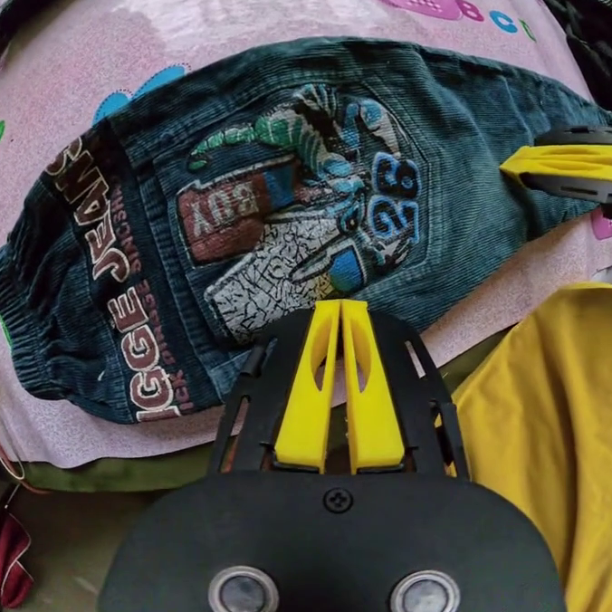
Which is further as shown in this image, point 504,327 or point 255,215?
point 504,327

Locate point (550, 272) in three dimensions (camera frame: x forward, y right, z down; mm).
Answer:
(208, 284, -41)

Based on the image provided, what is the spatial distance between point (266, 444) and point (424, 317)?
0.456 ft

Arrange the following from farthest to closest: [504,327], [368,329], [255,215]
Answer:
[504,327], [255,215], [368,329]

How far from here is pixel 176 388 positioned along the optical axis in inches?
6.03

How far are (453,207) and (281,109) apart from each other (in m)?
0.139

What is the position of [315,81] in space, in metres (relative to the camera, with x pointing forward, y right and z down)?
(0.125, 0.002, -0.141)

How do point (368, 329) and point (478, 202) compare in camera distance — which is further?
point (478, 202)

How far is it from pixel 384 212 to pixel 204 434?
0.758ft

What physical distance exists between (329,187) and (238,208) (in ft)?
0.195

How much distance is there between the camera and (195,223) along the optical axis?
0.140 metres

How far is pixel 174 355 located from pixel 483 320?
10.45 inches

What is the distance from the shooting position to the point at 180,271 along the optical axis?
0.146m

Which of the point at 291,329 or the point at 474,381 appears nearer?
the point at 291,329

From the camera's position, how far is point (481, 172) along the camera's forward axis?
0.162 meters

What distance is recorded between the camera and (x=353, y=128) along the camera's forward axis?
0.148 meters

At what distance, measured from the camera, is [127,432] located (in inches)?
7.70

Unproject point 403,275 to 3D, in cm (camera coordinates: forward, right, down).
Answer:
(16.2, 6.5, -2.1)

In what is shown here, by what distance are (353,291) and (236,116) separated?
0.431 ft

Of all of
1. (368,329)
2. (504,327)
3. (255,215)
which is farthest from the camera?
(504,327)

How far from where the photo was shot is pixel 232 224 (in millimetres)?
142

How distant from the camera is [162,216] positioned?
140 mm

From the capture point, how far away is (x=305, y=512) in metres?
0.044
